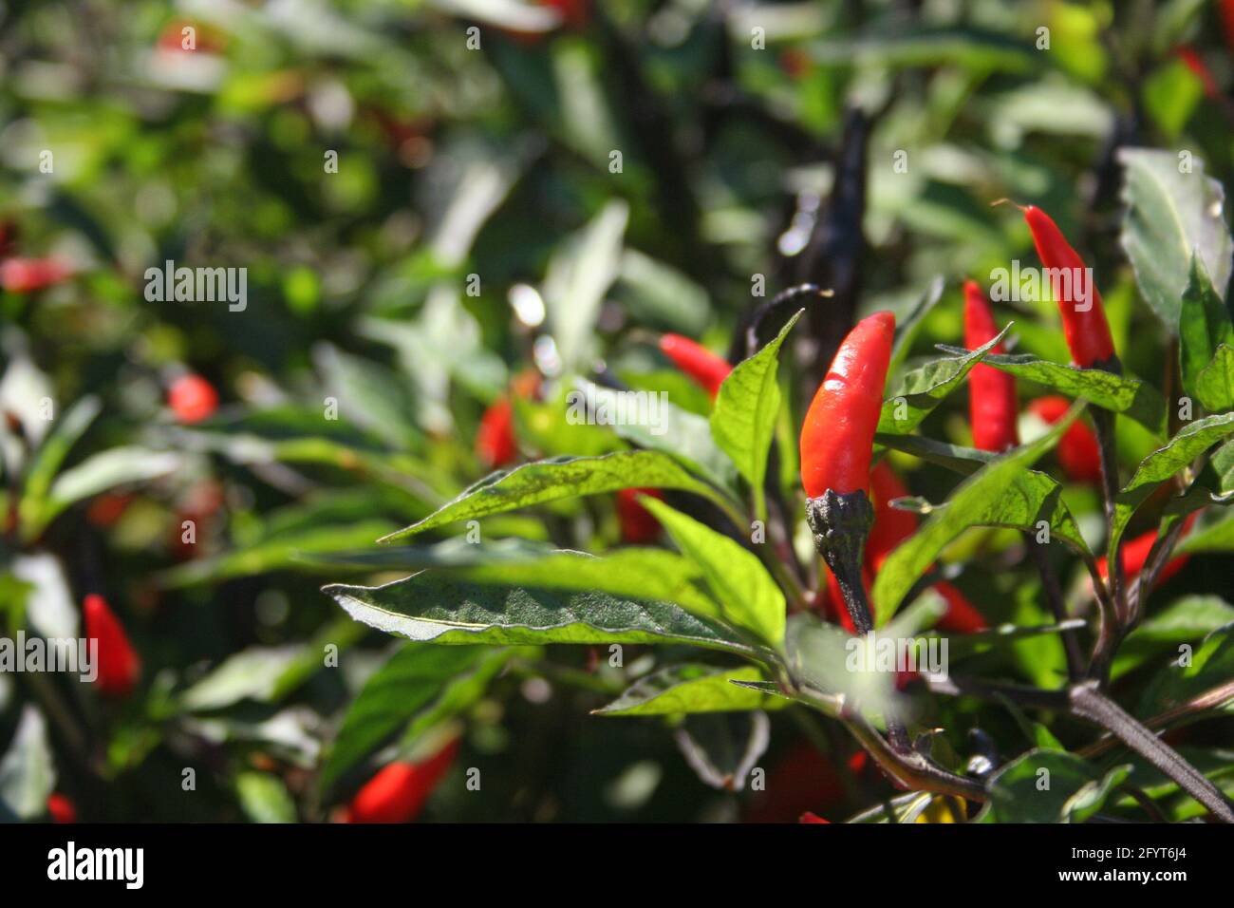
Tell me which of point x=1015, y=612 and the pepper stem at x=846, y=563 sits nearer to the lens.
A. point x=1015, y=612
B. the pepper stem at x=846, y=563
B. the pepper stem at x=846, y=563
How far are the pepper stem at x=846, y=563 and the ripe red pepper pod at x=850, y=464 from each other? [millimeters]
12 millimeters.
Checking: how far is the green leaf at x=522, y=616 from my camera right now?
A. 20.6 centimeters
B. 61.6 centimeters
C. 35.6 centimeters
A. 20.6 centimeters
